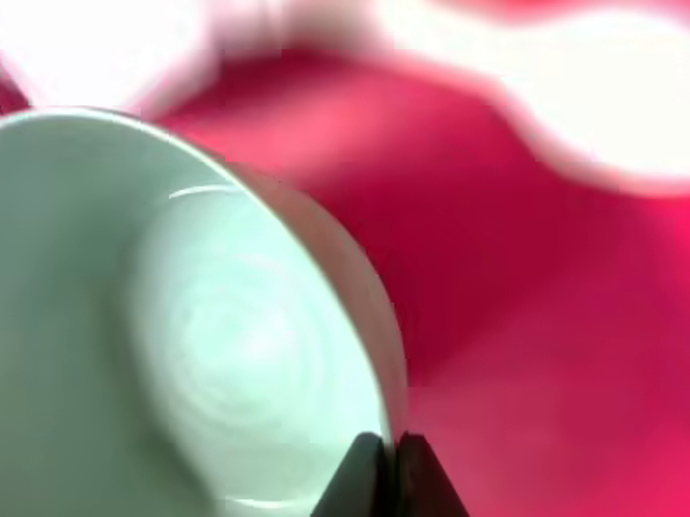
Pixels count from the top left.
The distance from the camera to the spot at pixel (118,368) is 14.7 cm.
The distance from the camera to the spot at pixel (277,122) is 17.2 cm.
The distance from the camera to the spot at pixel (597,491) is 14.8 cm.
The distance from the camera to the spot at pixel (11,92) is 21.1 cm.
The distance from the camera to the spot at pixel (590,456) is 14.7 cm.
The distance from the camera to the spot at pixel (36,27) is 15.7 cm.
